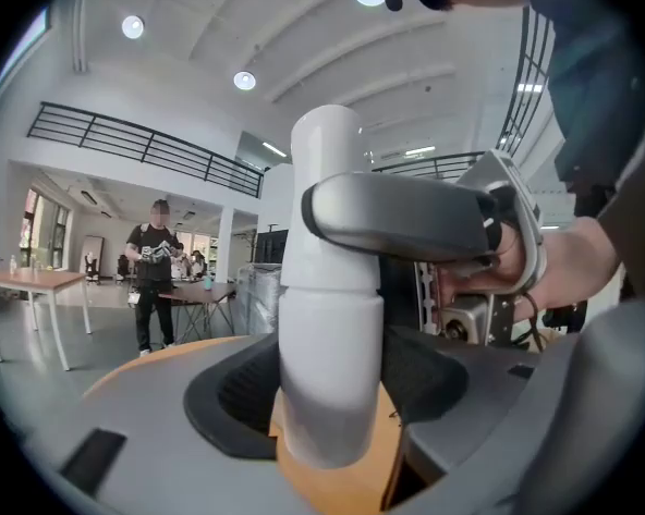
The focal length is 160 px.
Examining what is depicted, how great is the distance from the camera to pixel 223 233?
3.95 m

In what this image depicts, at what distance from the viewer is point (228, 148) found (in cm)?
383.5

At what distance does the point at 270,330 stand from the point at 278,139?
20.488ft

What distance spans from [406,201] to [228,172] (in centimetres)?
526.5

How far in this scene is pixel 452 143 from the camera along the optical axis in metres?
4.53

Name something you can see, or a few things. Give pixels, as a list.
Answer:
- spray bottle (328, 332)

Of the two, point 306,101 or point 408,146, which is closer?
point 306,101

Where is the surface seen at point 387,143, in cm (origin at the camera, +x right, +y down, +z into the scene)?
(265.8, -467.0, 554.7)

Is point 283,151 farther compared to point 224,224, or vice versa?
point 283,151

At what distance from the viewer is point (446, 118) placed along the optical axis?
3635mm

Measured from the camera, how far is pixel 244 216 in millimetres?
4893

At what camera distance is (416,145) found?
5.28 m

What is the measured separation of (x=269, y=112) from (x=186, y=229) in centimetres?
579.0

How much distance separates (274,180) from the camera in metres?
4.38

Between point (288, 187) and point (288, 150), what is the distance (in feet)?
9.03

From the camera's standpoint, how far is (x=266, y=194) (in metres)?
4.51

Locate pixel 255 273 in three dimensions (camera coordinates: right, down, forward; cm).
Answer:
(-62.5, 15.7, 147.6)

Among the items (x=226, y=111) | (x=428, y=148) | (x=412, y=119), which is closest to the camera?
(x=226, y=111)
